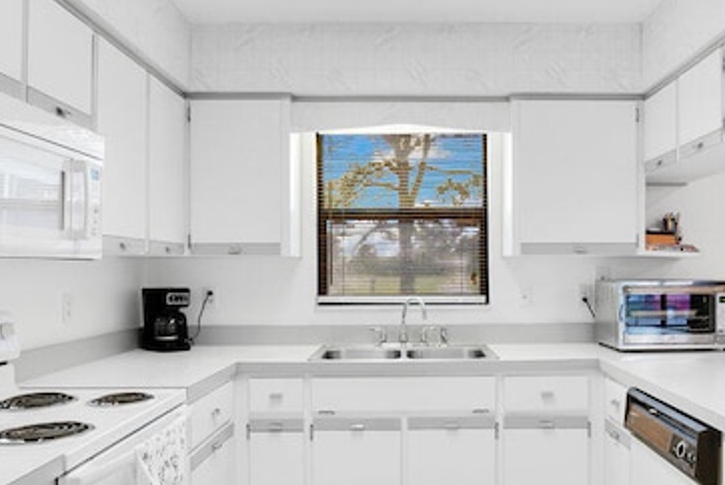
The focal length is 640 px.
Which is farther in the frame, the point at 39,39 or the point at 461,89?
the point at 461,89

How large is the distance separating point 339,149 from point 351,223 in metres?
0.40

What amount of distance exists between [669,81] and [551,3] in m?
0.62

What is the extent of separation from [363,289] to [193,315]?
2.89 ft

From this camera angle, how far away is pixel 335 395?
2.69 metres

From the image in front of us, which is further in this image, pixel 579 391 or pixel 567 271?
pixel 567 271

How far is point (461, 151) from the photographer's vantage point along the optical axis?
340cm

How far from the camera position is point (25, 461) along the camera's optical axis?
1.34 m

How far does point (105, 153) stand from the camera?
229 centimetres

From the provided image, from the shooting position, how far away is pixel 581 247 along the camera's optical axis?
2979 millimetres

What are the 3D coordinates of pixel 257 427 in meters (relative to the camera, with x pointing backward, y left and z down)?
(-2.70, 0.44, 0.78)

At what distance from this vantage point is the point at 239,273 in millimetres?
3346

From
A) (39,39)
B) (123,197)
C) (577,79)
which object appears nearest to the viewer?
(39,39)

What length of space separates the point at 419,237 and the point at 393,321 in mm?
469

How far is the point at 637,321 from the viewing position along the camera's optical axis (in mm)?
2790

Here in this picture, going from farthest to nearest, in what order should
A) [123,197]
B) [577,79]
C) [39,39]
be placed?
[577,79] → [123,197] → [39,39]

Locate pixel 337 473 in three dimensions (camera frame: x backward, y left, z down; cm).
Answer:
(-267, 10, 98)

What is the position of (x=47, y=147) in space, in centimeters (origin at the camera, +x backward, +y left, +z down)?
(-178, 83, -25)

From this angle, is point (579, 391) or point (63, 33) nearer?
point (63, 33)

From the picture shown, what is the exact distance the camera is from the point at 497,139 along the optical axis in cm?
333

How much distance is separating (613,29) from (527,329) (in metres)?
1.52

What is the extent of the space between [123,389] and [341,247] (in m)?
1.54

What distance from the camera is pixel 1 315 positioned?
2.05m
